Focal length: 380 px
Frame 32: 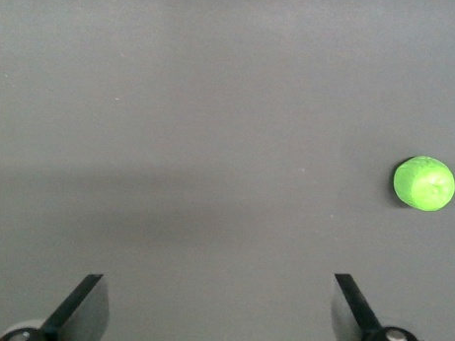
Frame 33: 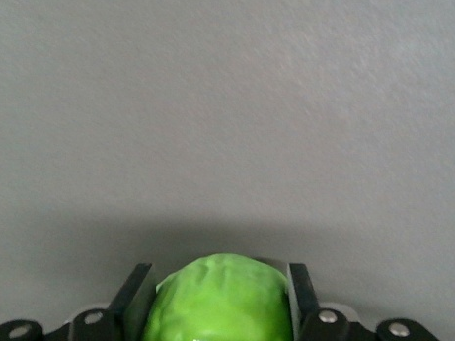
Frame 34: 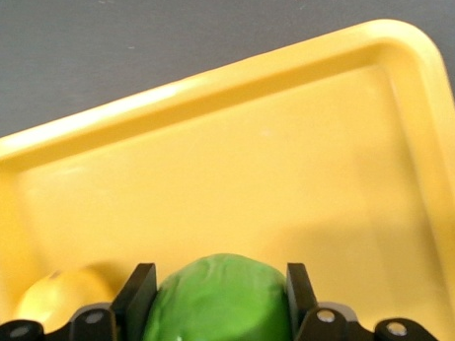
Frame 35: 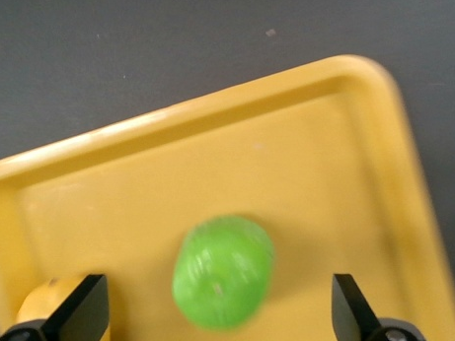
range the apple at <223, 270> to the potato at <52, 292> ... 0.137 m
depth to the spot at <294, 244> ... 0.308 m
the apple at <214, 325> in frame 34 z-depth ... 0.124 m
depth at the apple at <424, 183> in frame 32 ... 0.496 m
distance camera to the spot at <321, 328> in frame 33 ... 0.110 m
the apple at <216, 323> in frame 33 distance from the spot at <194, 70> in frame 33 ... 0.115 m
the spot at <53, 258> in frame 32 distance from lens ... 0.630 m
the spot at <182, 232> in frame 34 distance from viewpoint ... 0.276 m
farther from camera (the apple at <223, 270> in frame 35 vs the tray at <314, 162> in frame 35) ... the tray
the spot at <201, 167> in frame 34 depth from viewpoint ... 0.269 m
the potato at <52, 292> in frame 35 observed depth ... 0.286 m
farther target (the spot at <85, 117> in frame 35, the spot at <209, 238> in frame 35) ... the spot at <85, 117> in frame 35
